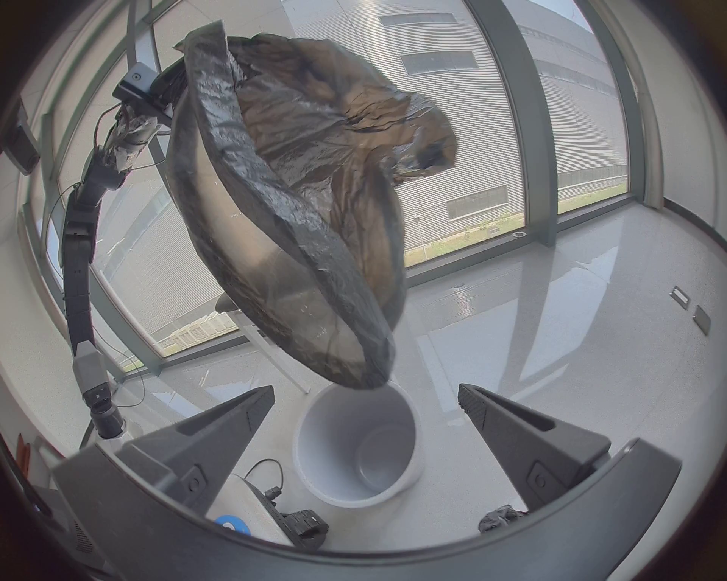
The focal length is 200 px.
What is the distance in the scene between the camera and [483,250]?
2.801 ft

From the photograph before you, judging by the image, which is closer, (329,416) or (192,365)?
(329,416)

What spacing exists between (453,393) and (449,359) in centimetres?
11.6

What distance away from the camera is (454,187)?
0.767 meters

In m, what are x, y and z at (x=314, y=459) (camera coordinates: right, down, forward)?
(-0.092, 0.320, 0.296)

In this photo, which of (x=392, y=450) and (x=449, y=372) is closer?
(x=392, y=450)

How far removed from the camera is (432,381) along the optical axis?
0.537 metres

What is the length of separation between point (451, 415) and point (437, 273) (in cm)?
63.3

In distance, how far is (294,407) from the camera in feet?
2.006

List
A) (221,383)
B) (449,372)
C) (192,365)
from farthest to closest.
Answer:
(192,365)
(221,383)
(449,372)

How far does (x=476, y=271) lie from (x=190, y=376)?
5.805 ft

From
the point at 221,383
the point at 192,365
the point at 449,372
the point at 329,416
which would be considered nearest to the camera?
the point at 329,416

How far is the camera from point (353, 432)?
433 mm

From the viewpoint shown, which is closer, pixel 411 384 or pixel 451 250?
pixel 411 384

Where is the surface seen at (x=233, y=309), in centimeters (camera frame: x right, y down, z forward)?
(-30.1, 4.2, 40.2)

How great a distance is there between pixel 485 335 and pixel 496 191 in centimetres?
69.7

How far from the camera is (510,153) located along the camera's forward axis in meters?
0.668

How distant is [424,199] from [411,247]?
9.21 inches

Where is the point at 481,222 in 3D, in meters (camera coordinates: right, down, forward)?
(0.593, -0.339, 0.857)

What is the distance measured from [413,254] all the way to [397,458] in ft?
2.703

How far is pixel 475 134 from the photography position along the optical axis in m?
0.637

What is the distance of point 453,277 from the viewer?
2.863 ft

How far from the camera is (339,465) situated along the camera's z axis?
35.2 cm
